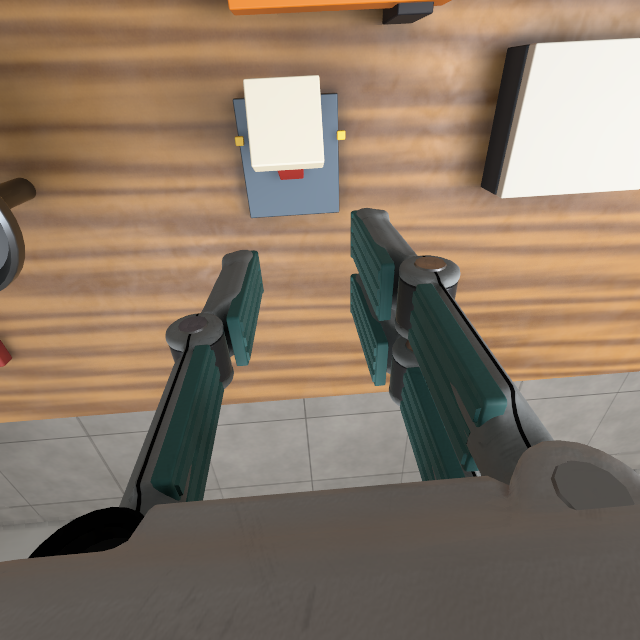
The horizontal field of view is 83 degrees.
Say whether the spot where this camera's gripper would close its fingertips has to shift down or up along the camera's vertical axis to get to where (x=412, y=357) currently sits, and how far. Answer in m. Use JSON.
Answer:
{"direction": "down", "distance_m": 0.022}

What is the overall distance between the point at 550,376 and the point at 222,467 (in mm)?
1951

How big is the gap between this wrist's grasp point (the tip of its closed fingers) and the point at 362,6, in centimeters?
42.8

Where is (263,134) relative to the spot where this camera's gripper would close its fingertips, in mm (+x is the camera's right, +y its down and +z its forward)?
(-51, -172, 226)

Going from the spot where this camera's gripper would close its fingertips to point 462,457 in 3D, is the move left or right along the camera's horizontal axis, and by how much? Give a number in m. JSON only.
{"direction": "right", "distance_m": 0.029}

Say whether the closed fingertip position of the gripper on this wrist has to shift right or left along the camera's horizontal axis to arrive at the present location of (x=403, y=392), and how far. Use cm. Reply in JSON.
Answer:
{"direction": "right", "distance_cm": 2.8}

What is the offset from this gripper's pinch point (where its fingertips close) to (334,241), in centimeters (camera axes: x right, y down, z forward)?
(2.9, -12.3, 48.5)

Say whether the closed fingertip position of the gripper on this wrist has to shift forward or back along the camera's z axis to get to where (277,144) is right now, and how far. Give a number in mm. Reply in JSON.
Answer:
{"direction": "forward", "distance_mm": 228}

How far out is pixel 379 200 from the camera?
0.582m

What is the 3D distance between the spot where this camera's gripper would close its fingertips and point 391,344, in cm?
3.6

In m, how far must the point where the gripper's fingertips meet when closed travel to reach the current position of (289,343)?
0.604

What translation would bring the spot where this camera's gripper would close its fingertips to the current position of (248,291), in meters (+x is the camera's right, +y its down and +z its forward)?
(-0.018, 0.002, -0.014)

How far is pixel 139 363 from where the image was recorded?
73.1cm

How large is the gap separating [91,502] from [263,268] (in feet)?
8.279

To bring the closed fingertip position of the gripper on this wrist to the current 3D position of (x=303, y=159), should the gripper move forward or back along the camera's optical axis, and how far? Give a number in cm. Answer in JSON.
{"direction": "forward", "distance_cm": 23.2}

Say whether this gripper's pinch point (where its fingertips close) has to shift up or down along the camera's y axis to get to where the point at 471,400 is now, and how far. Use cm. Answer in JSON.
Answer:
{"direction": "down", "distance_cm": 2.4}

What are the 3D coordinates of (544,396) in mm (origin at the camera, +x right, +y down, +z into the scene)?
(1280, 436, 2053)

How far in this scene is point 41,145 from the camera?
0.508 meters

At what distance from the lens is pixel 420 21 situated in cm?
46.0

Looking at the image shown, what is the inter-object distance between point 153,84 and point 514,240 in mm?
611
